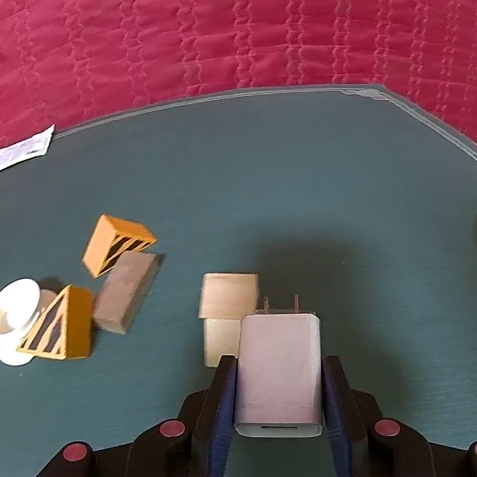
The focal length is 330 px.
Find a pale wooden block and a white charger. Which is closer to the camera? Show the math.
Pale wooden block: at (227, 297), depth: about 18.3 cm
White charger: at (279, 402), depth: about 10.4 cm
Comparison: 10.4 < 18.3
Answer: white charger
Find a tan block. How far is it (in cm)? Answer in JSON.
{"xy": [117, 304], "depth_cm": 18.8}
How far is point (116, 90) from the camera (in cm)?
47.3
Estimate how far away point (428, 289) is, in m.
0.22
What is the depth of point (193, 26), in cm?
44.8
